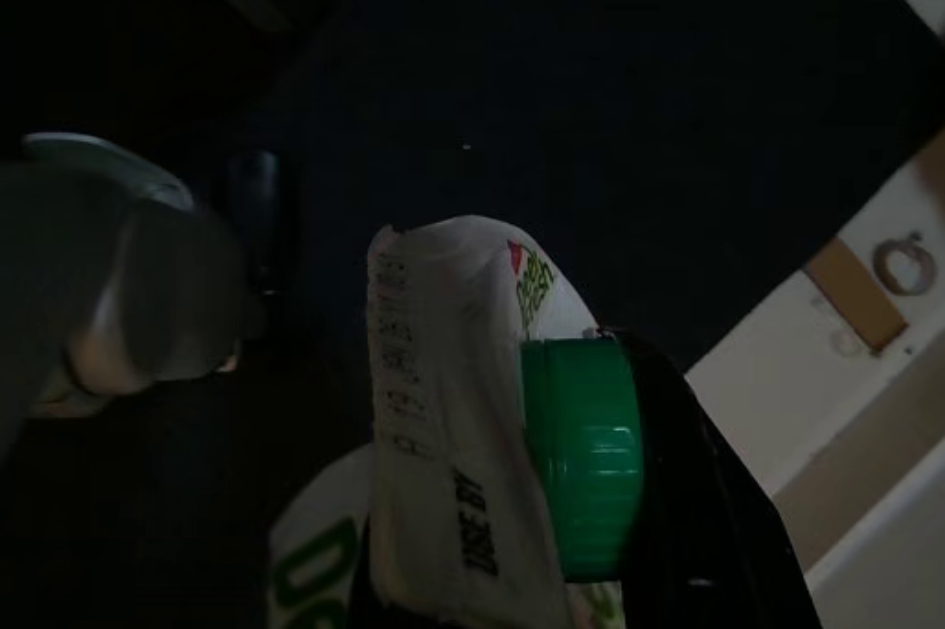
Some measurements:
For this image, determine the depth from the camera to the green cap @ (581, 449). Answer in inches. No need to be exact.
~3 inches
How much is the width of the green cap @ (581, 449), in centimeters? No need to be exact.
~1 centimeter
